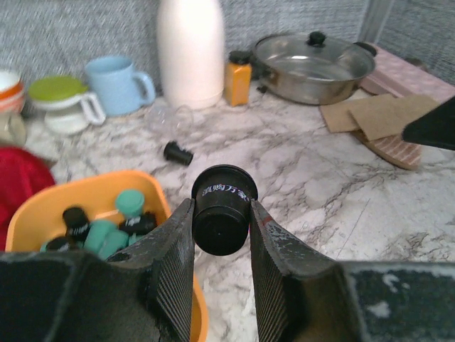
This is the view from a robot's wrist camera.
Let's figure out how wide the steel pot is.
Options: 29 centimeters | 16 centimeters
16 centimeters
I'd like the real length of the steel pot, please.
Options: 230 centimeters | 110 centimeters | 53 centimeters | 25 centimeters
25 centimeters
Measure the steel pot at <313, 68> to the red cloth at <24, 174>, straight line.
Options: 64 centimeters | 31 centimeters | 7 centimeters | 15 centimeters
64 centimeters
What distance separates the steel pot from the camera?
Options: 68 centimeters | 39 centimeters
68 centimeters
